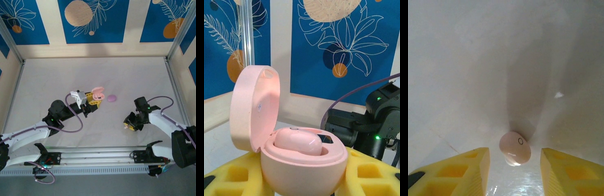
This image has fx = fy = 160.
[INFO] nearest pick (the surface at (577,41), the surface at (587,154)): the surface at (577,41)
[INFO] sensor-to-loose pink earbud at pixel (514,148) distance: 8.8 centimetres
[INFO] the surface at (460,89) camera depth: 9.9 centimetres
